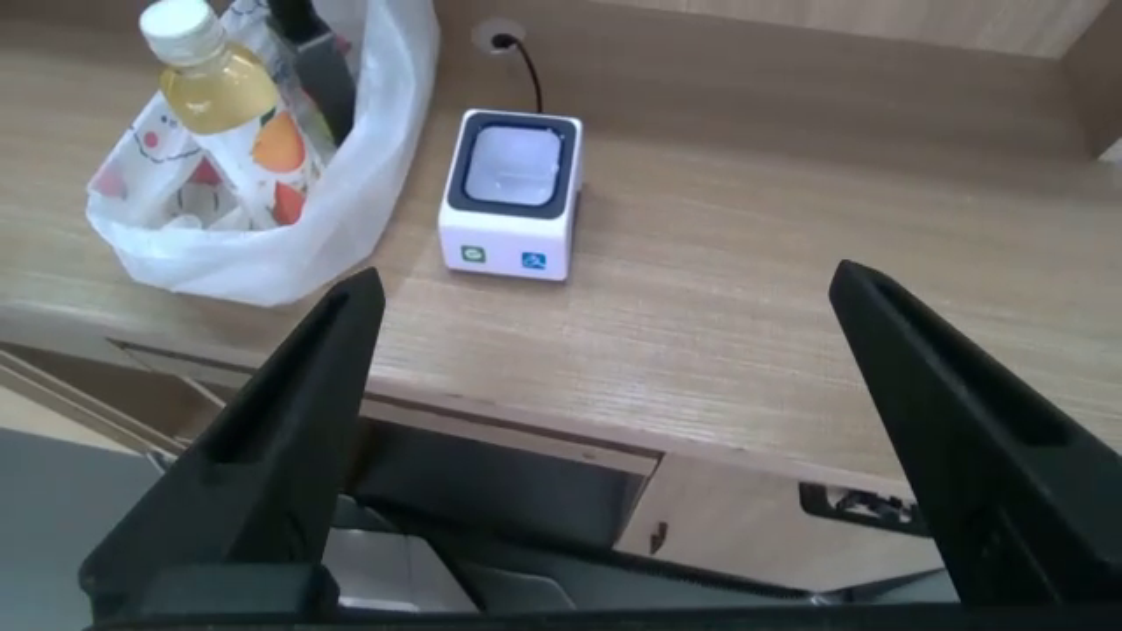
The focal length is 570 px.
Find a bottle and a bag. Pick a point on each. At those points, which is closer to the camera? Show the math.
Bottle: at (220, 90), depth ≈ 34.6 cm
Bag: at (153, 190), depth ≈ 42.3 cm
Comparison: 34.6 < 42.3
Closer to the camera: bottle
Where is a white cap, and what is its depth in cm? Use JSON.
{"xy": [181, 27], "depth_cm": 31.9}
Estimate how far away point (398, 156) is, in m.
0.439
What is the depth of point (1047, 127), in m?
0.531
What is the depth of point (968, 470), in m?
0.082
